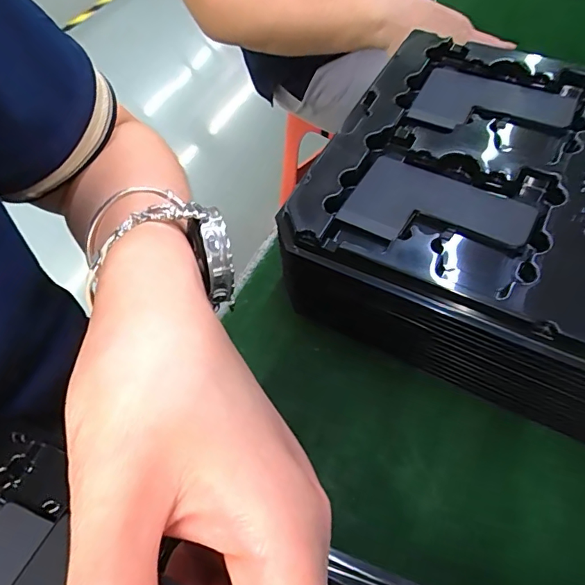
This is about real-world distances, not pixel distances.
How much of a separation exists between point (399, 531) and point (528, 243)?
0.535ft

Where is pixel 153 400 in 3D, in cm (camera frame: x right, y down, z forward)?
(-3.5, 2.8, 12.2)

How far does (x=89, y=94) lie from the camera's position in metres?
0.264

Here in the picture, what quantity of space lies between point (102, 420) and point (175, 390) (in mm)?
19

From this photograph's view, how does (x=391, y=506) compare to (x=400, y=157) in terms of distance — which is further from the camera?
(x=400, y=157)

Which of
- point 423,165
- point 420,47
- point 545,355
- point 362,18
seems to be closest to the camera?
point 545,355

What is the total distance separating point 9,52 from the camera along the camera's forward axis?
220mm

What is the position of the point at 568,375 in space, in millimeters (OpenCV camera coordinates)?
(130, 39, 223)

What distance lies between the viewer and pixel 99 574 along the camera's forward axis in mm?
101

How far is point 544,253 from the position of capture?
9.09 inches

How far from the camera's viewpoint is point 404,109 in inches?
11.95

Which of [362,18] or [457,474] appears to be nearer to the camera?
[457,474]

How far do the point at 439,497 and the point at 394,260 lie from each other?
128mm

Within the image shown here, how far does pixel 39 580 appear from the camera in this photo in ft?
0.414

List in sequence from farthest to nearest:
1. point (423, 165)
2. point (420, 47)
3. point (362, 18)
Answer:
point (362, 18) > point (420, 47) > point (423, 165)

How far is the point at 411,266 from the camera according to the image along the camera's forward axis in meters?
0.233

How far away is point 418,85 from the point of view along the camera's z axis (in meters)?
0.319

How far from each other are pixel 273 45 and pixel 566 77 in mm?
330

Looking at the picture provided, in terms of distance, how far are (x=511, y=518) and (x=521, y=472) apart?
24mm

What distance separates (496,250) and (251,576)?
0.658 ft

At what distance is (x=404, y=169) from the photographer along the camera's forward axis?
0.281m

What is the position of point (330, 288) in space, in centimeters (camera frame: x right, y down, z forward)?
(2.2, -0.2, 27.4)
